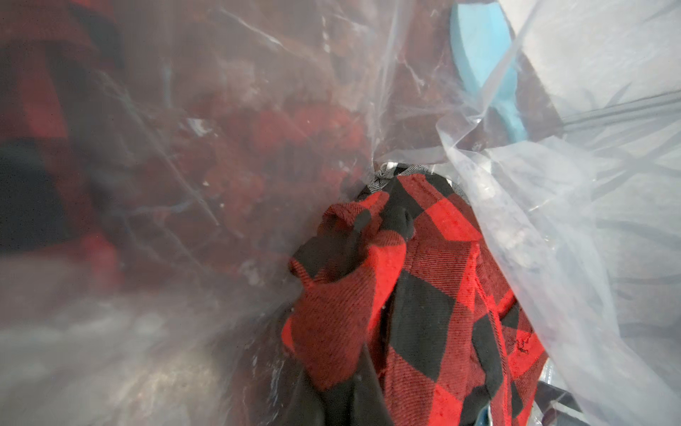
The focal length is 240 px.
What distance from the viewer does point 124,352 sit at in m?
0.130

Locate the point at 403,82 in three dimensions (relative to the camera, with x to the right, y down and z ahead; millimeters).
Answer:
(69, -129, 256)

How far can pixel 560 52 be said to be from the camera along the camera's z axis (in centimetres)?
48.2

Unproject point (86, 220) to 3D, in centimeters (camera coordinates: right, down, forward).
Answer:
(-12.8, 0.4, 12.1)

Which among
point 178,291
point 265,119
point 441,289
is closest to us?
point 441,289

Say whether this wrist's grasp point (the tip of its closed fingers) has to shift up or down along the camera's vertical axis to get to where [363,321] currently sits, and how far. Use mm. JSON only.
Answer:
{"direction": "up", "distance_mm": 18}

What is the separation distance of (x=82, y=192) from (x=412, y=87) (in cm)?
28.3

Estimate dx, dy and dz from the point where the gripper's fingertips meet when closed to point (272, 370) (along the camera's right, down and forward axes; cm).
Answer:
(-4.9, 6.0, 8.2)

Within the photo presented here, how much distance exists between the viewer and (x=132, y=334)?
0.131 metres

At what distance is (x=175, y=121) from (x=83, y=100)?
3.8 cm

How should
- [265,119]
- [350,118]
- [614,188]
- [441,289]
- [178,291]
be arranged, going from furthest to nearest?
[614,188] → [350,118] → [265,119] → [178,291] → [441,289]

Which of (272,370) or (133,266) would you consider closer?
(133,266)

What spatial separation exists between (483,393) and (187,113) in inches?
8.90

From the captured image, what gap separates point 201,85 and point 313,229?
0.388ft

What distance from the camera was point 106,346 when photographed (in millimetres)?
125

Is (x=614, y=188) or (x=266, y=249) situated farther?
(x=614, y=188)

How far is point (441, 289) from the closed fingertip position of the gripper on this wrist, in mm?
54

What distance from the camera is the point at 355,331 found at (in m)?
0.071

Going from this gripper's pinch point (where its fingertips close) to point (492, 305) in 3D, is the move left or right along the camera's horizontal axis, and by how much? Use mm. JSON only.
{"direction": "right", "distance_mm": 93}

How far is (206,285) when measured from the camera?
15.2cm

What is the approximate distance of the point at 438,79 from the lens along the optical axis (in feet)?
0.963

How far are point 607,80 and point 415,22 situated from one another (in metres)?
0.571

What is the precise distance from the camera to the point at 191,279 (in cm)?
14.7

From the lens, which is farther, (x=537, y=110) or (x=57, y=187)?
(x=537, y=110)

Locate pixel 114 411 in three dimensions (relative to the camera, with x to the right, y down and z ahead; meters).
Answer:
(-0.121, 0.100, 0.127)

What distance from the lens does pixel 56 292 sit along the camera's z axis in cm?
11.5
